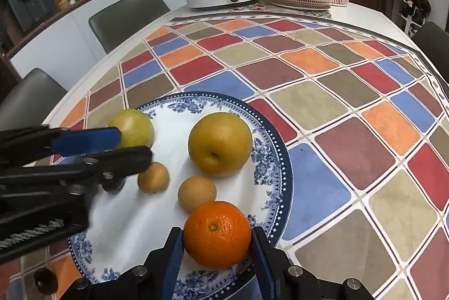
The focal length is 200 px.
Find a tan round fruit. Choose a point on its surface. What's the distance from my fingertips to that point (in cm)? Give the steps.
Where the fingertips would meet: at (218, 234), depth ~ 12.9 cm
Tan round fruit: at (197, 190), depth ~ 14.2 cm
Forward = object depth - fingertip depth = 14.2 - 12.9 = 1.3 cm
Right of the fingertips ~ -1.4 cm
Down from the fingertips ~ -2.7 cm
Straight-line distance = sqrt(forward**2 + right**2 + down**2) = sqrt(1.3**2 + (-1.4)**2 + (-2.7)**2) = 3.3 cm
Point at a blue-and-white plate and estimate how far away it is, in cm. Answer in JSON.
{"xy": [131, 223], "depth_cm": 16.1}
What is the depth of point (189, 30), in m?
0.386
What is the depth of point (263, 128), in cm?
17.1
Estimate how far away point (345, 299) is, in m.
0.058
